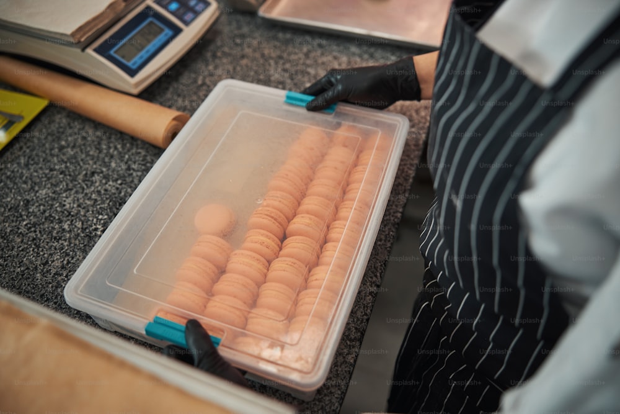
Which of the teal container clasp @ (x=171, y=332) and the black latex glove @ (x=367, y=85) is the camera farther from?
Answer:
I'd go with the black latex glove.
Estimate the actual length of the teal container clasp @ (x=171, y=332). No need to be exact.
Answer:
Approximately 7 cm.
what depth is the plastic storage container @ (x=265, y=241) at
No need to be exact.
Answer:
Roughly 60 cm from the viewpoint.
